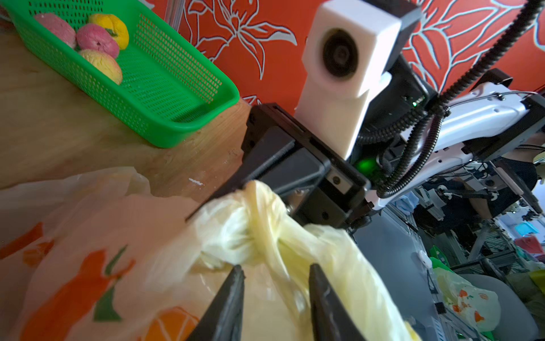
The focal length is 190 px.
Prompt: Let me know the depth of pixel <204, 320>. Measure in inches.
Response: 2.5

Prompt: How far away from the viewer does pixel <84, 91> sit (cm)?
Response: 35.0

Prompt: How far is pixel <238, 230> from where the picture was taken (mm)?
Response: 94

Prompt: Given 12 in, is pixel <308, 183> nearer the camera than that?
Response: Yes

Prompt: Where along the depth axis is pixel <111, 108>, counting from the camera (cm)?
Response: 34.5

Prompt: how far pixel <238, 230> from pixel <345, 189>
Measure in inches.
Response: 3.1

